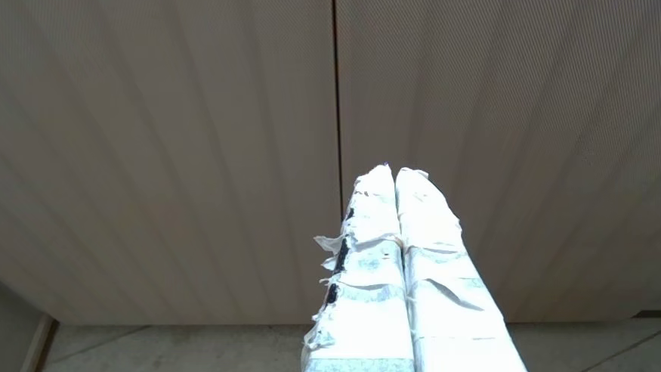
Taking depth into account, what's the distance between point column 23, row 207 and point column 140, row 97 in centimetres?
About 22.2 centimeters apart.
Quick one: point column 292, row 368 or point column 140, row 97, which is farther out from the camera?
It would be point column 292, row 368.
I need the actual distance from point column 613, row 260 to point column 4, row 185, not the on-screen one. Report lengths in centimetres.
Roughly 65.0 centimeters in a straight line.
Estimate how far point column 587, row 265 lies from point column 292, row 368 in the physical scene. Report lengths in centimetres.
Looks like 44.6 centimeters.
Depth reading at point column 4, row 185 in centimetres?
46.9 centimeters from the camera.
